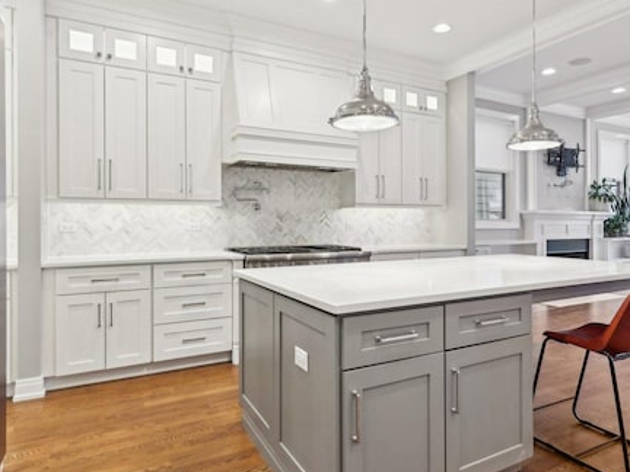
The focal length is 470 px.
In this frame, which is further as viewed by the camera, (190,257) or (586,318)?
(586,318)

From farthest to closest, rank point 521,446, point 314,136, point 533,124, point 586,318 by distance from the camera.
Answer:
point 586,318
point 314,136
point 533,124
point 521,446

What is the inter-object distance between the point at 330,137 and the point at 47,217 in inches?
97.3

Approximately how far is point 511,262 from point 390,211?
8.34ft

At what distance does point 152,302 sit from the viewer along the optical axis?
12.0 ft

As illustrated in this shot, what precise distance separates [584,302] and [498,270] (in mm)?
4615

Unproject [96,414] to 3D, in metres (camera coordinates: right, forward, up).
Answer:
(-1.34, 3.02, -1.10)

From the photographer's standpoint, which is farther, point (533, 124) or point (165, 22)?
point (165, 22)

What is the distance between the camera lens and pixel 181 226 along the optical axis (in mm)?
4359

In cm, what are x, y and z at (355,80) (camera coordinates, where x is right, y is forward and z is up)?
(42, 471, 160)

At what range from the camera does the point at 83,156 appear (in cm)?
365

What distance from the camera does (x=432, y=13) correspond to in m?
3.97

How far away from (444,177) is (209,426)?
378cm

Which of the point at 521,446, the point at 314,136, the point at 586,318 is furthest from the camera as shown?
the point at 586,318

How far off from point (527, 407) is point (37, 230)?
3204 millimetres

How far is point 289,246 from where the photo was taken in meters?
4.67

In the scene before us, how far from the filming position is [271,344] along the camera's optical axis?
2214mm

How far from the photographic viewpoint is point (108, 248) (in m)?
4.08

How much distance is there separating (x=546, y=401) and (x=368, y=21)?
3406 mm

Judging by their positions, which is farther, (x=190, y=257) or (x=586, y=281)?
(x=190, y=257)

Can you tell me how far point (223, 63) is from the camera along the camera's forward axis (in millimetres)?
4139

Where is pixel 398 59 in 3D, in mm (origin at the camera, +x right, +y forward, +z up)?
(916, 4954, 1930)

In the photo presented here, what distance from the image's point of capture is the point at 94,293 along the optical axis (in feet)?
11.4
